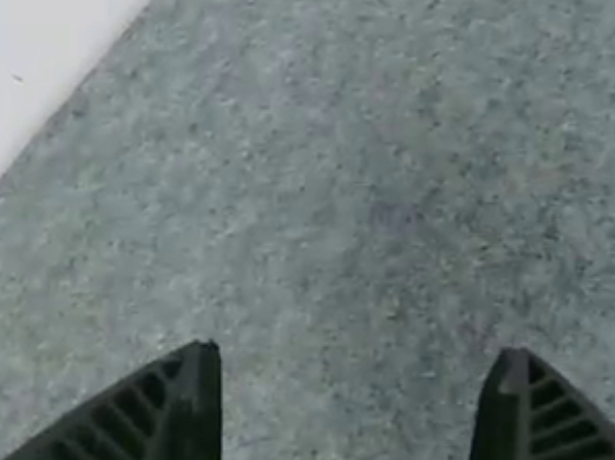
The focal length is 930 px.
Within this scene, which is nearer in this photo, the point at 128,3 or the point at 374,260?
the point at 374,260

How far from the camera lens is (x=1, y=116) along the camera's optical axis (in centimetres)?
43.4

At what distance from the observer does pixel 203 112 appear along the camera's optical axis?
41.8 cm

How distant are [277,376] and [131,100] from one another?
0.158 meters

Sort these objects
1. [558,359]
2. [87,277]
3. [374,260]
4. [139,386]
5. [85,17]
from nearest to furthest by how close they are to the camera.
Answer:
[139,386]
[558,359]
[374,260]
[87,277]
[85,17]

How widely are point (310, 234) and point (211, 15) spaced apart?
13.2 cm

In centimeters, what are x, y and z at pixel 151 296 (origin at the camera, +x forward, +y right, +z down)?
(38.7, -6.5, 2.7)

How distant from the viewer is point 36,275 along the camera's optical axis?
410mm

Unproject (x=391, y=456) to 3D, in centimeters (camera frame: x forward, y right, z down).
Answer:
(32.9, 2.9, 7.9)

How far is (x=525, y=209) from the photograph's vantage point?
0.352m

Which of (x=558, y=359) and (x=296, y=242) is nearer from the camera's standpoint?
(x=558, y=359)

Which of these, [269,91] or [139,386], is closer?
[139,386]

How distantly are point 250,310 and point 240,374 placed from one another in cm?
2.6

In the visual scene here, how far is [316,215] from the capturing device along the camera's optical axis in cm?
37.8

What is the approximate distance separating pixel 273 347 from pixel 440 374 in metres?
0.066

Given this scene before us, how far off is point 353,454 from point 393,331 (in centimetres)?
4.7

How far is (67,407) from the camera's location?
1.239 ft

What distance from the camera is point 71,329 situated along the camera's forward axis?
1.289 ft

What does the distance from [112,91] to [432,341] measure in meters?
0.201

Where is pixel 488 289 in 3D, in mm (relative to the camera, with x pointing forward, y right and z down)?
(343, 66, 22)

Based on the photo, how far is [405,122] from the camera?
38.3cm

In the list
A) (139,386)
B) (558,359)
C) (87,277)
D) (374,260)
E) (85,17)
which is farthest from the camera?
(85,17)

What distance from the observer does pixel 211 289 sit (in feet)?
1.244
